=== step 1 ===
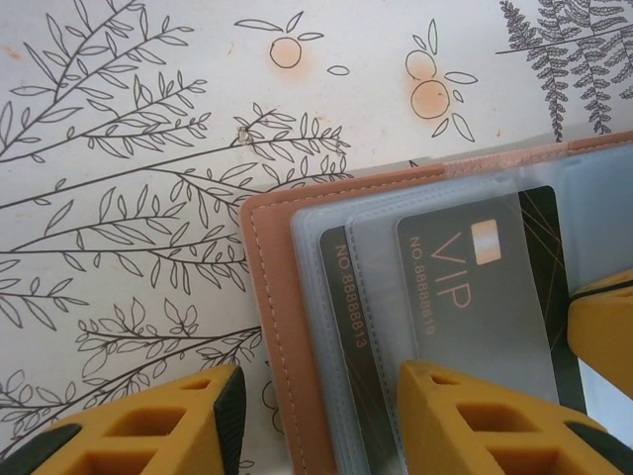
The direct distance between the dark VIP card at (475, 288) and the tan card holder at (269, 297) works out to 0.05 metres.
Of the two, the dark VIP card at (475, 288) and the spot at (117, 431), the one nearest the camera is the spot at (117, 431).
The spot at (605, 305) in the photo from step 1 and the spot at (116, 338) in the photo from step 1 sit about 0.12 metres from each other.
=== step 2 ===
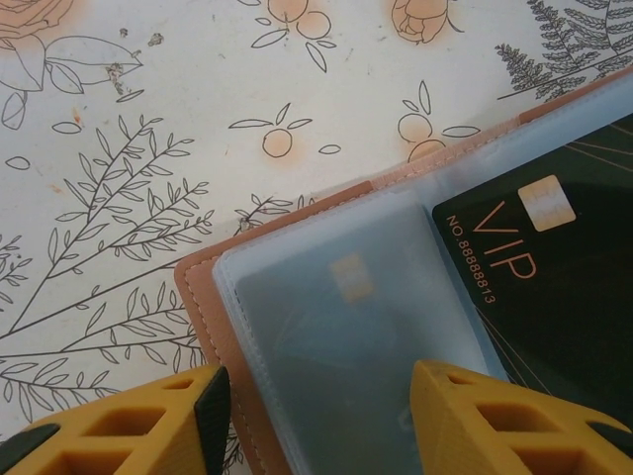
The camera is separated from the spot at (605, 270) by 0.08 metres.
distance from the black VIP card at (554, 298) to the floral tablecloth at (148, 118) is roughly 0.11 metres
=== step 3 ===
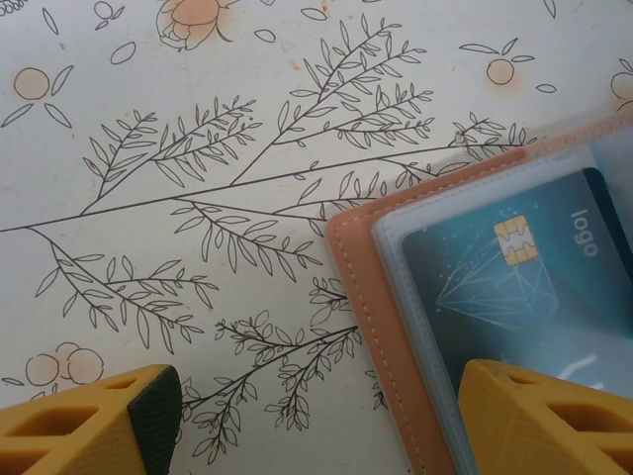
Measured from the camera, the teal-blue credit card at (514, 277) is 0.10 metres away.
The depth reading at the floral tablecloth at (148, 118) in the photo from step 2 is 0.11 metres.
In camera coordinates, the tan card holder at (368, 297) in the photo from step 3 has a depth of 0.10 metres.
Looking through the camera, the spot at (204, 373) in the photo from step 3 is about 0.10 metres away.
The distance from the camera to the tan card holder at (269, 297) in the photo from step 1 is 0.10 metres.
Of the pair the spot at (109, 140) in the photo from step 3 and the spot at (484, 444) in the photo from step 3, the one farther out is the spot at (109, 140) in the photo from step 3.
